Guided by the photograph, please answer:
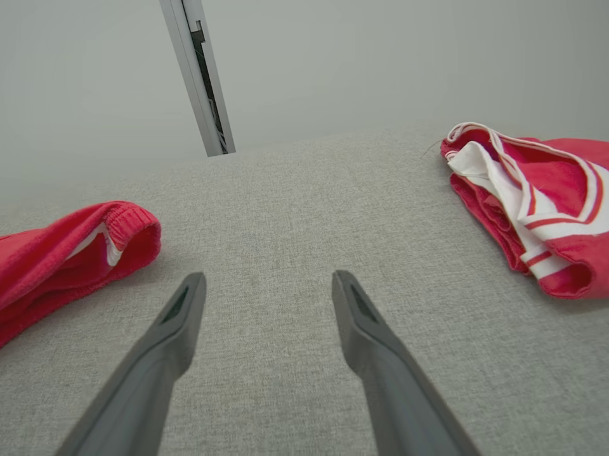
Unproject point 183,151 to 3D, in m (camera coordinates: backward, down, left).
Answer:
(-0.649, -0.166, 0.262)

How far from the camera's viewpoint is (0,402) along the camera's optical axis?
144mm

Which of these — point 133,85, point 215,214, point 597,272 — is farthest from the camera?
point 133,85

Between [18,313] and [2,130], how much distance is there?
0.622 metres

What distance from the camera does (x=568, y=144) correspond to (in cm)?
28.1

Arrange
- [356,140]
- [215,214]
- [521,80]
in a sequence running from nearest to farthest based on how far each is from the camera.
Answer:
[215,214], [356,140], [521,80]

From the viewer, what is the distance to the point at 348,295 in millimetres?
94

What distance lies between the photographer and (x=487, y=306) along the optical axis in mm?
179

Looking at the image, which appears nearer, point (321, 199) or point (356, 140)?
point (321, 199)

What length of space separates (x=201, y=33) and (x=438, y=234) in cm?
54.9

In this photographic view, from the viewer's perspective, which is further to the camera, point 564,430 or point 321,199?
point 321,199

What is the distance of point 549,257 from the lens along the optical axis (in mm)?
184

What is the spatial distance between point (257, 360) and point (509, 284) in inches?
5.81

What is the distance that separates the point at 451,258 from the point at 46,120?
734 millimetres

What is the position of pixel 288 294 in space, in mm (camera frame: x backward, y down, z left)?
(-191, 41, 10)

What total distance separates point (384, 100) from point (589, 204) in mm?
500

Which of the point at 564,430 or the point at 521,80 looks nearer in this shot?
the point at 564,430

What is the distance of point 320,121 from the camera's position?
0.661 meters

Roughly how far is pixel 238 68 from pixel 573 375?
24.40 inches

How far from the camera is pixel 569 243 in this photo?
6.83 inches

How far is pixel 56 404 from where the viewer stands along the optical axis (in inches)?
5.66

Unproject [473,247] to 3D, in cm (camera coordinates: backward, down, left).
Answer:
(-21.6, 1.3, -10.7)

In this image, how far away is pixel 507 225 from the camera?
0.707ft
